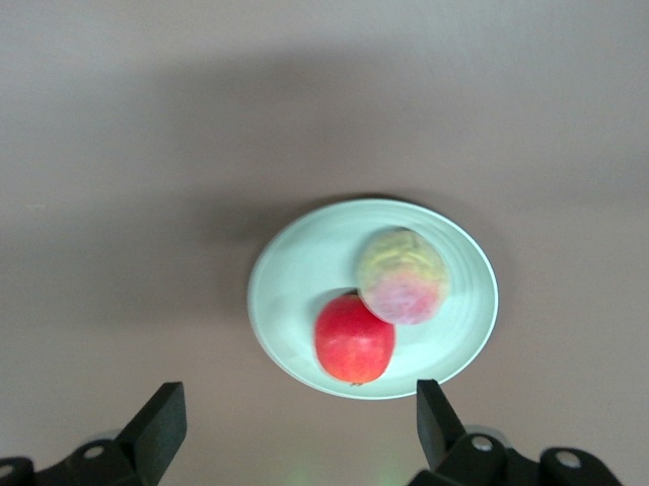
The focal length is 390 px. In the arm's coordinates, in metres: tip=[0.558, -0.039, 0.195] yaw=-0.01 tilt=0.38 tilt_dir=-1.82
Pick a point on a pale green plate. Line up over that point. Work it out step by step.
Pale green plate: at (305, 268)
Spot straight below the gripper: (332, 207)
Error right in the picture ≈ -0.026 m
Error up in the picture ≈ -0.063 m
Picture right, in the arm's axes = (cos(yaw), sin(yaw)) = (cos(-0.01), sin(-0.01)) = (1.000, -0.010)
Picture up, in the arm's axes = (-sin(yaw), cos(yaw)) = (0.010, 1.000)
Move = error right * picture right + error up * picture up = -0.026 * (1.000, -0.010) + (-0.063) * (0.010, 1.000) = (-0.027, -0.063) m
New position = tip + move = (0.558, -0.039) + (-0.027, -0.063) = (0.531, -0.102) m
Distance to move = sqrt((-0.027)^2 + (-0.063)^2) = 0.069 m
Already lined up (within 0.02 m)? 0.069 >= 0.02, so no
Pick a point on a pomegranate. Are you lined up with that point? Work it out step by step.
Pomegranate: at (355, 341)
Spot straight below the gripper: (332, 207)
Error right in the picture ≈ 0.023 m
Error up in the picture ≈ -0.098 m
Picture right, in the arm's axes = (cos(yaw), sin(yaw)) = (cos(-0.01), sin(-0.01)) = (1.000, -0.010)
Picture up, in the arm's axes = (-sin(yaw), cos(yaw)) = (0.010, 1.000)
Move = error right * picture right + error up * picture up = 0.023 * (1.000, -0.010) + (-0.098) * (0.010, 1.000) = (0.022, -0.098) m
New position = tip + move = (0.558, -0.039) + (0.022, -0.098) = (0.580, -0.137) m
Distance to move = sqrt(0.022^2 + (-0.098)^2) = 0.100 m
Lined up (within 0.02 m)? 0.100 >= 0.02, so no
